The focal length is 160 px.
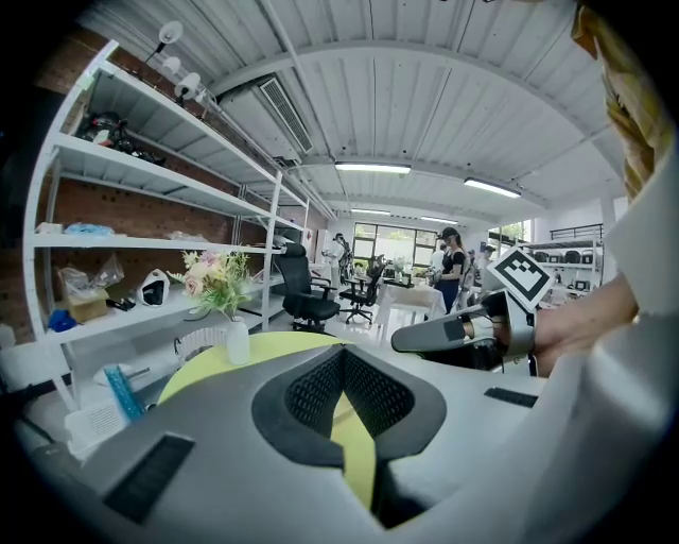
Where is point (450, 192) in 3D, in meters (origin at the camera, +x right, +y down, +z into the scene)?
(2.855, -2.025, 3.517)

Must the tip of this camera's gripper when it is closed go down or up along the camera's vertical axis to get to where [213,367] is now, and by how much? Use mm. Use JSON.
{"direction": "down", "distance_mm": 207}

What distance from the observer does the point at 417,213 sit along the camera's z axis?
5111 millimetres

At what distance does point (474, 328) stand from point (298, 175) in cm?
378.6

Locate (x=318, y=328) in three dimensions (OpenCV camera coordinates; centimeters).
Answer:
(-31.1, 80.4, 209.4)

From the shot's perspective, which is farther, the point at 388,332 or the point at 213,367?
the point at 388,332

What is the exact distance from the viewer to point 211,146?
37.67 inches

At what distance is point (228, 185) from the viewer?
1.752 meters

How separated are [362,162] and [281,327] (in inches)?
112.74

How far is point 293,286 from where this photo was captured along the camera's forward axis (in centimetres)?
182.9

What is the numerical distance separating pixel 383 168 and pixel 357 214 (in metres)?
3.188

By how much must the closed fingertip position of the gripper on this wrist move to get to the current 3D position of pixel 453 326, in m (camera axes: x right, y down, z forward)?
(0.103, 0.003, 0.025)

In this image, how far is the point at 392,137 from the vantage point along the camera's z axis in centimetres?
206.4

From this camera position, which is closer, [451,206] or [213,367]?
[213,367]

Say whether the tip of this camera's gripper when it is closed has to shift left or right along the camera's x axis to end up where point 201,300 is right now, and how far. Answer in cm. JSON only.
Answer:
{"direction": "left", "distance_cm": 31.6}

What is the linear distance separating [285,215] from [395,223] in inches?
149.09

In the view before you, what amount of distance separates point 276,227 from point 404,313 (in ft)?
10.195

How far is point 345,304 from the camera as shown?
11.174 feet

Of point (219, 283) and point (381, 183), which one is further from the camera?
point (381, 183)

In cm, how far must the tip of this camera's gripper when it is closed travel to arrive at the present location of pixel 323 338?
51.7

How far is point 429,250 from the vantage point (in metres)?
5.319

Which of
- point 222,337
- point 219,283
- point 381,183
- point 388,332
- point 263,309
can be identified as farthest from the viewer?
point 381,183

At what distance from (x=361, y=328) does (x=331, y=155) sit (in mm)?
2844

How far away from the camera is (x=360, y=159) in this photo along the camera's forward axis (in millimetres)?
2722

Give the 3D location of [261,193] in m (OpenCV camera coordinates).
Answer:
(-1.311, -1.242, 2.325)

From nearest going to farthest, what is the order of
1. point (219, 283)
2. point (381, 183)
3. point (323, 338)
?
point (219, 283), point (323, 338), point (381, 183)

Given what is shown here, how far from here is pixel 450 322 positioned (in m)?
0.139
